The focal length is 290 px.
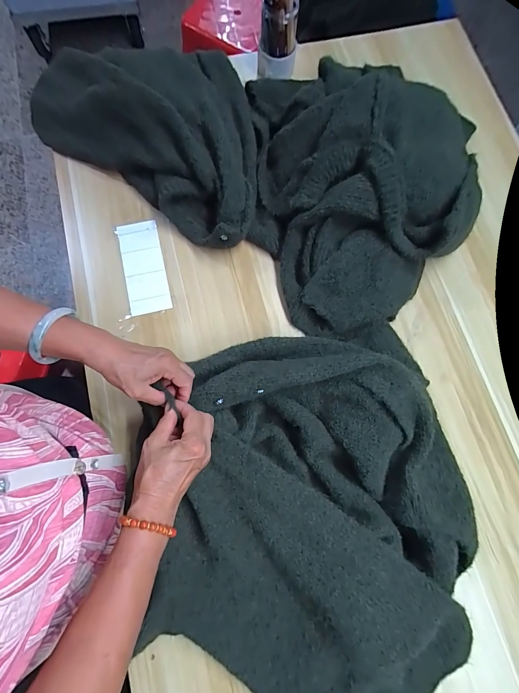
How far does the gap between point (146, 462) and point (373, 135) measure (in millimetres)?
581

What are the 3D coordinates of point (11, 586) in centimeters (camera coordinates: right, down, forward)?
(-15.5, 15.0, 18.2)

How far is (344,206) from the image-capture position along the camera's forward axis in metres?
0.468

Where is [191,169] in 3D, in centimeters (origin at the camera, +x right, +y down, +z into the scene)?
(-12.3, -31.8, 52.4)

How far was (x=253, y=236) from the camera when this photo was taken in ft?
1.825

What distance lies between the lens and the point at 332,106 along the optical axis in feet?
1.597

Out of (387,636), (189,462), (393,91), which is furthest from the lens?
(393,91)

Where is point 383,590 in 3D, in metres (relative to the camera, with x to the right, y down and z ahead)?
(0.166, 0.328, 0.391)

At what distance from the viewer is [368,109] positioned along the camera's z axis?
0.462 metres

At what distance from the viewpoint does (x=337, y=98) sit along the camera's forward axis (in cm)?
48.5

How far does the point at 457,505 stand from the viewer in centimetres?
42.8

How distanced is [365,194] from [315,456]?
1.375 ft

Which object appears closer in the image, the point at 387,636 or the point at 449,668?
the point at 387,636

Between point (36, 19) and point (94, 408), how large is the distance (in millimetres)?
1949

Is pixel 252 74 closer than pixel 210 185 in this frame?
No

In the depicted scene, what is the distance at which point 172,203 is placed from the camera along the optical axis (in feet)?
1.752

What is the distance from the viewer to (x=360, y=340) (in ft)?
1.703

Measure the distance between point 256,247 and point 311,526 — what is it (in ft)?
1.573

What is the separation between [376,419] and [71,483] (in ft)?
1.250

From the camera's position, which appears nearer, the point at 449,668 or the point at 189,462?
the point at 189,462

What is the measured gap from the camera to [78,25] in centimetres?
144.8

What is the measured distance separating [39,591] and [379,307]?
0.514 meters

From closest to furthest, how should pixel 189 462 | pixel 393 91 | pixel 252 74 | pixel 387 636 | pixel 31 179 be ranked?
pixel 189 462
pixel 387 636
pixel 393 91
pixel 252 74
pixel 31 179
